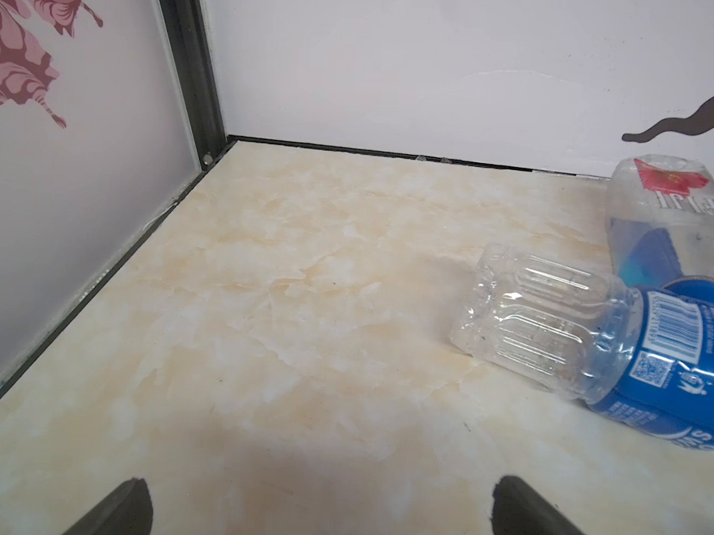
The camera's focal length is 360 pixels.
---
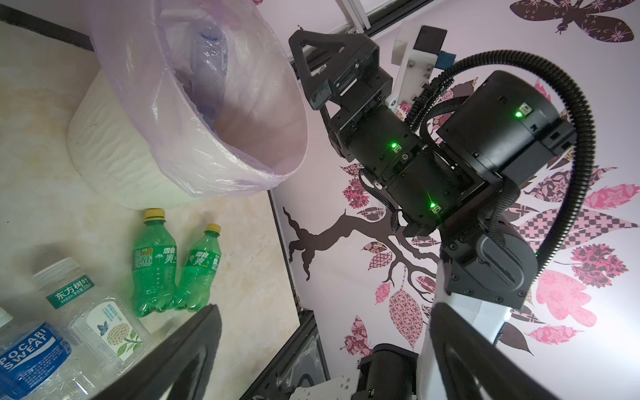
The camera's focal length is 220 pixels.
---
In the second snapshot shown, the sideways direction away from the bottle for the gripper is right.
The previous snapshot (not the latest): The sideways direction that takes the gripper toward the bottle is right.
